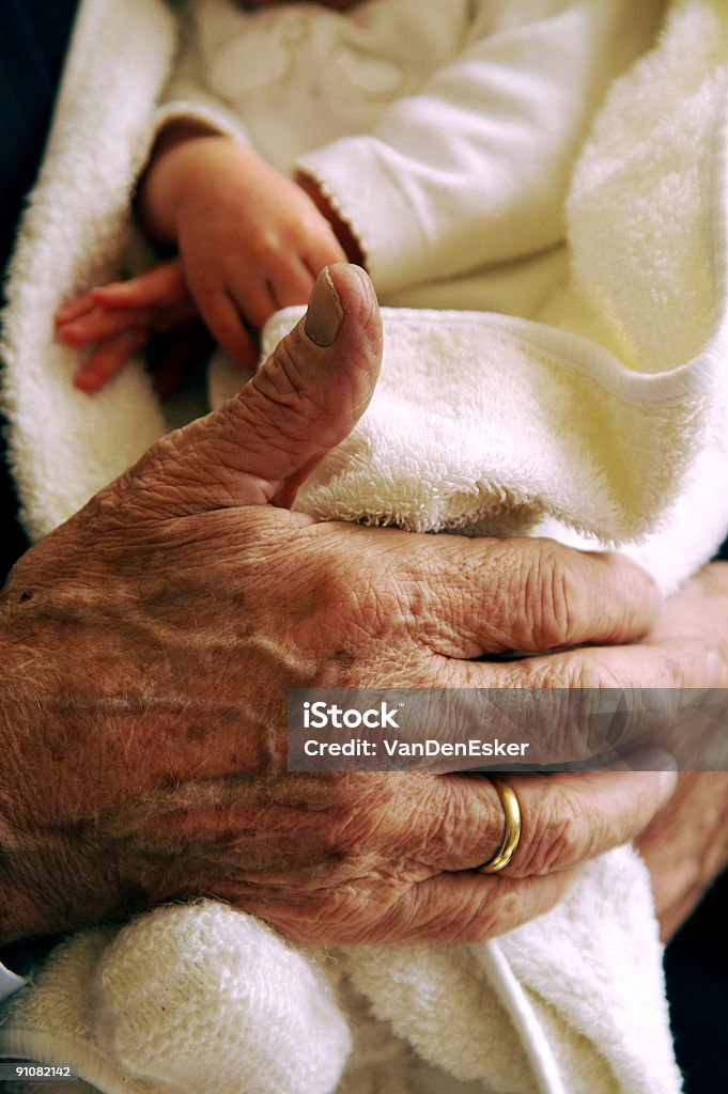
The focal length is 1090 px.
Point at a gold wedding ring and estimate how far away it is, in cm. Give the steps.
Pixel: (508, 828)
Edge pixels: (496, 873), (509, 783)
Size in pixels = sqrt((509 - 496)^2 + (873 - 783)^2) = 91 px
Real size ≈ 2.0 cm
Depth = focal length * real size / size in pixels = 1090 * 2.0 / 91 = 24.0 cm
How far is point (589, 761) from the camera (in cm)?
26.1
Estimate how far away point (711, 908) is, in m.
0.330
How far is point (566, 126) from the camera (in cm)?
29.9
